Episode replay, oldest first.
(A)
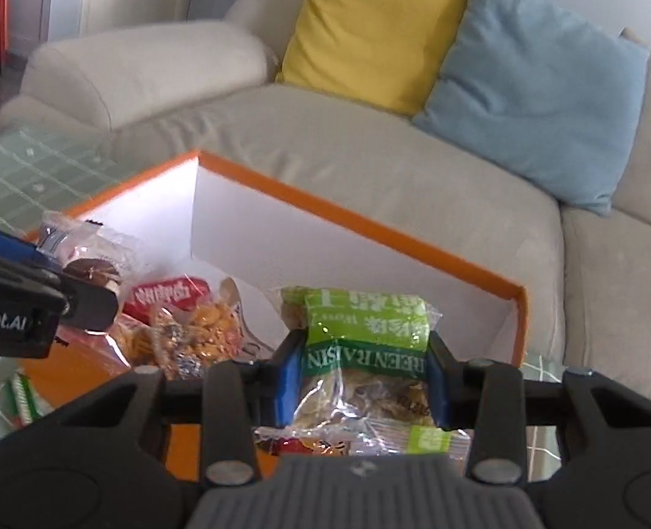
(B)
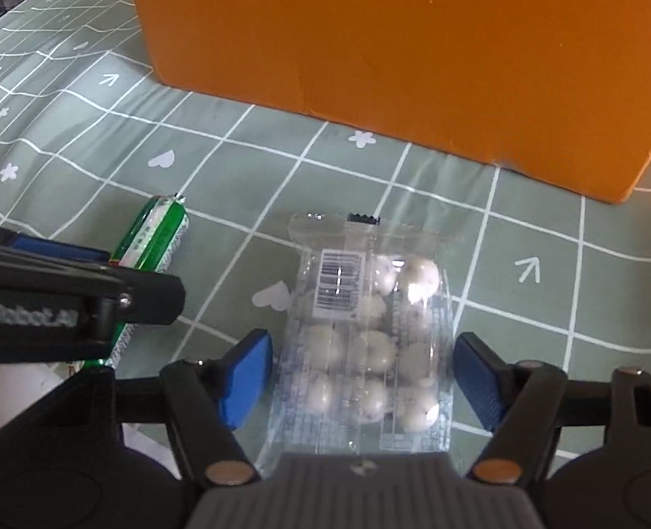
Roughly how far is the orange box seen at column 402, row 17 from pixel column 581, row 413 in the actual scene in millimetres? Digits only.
162
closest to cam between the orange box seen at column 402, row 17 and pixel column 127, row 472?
pixel column 127, row 472
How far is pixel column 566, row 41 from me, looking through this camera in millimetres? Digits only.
143
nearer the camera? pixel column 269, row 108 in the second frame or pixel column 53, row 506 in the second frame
pixel column 53, row 506 in the second frame
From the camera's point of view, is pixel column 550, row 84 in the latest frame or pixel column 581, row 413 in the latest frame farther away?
pixel column 550, row 84 in the latest frame
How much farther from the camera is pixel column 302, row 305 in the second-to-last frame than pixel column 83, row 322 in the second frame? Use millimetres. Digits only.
43
